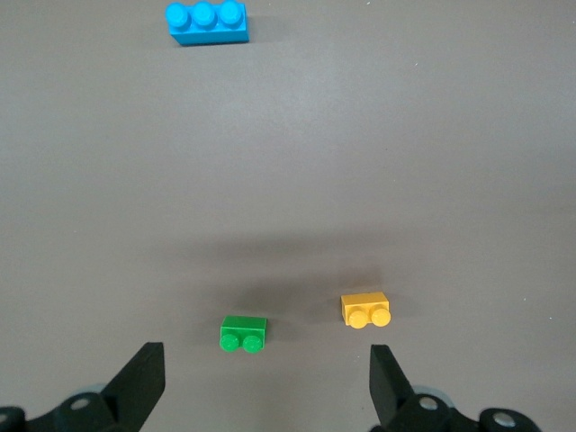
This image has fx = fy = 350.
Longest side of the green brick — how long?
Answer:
0.063 meters
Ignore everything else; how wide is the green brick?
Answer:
0.043 meters
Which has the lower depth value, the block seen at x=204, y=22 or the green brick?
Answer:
the block
